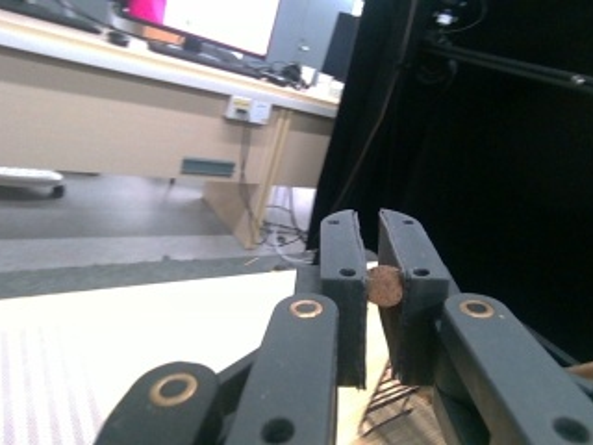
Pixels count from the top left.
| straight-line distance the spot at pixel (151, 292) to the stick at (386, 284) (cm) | 43 |
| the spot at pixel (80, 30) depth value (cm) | 138 |
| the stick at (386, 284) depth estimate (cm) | 8 |
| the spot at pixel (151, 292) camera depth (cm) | 47 |
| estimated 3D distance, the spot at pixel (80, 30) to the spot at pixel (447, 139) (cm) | 131 |
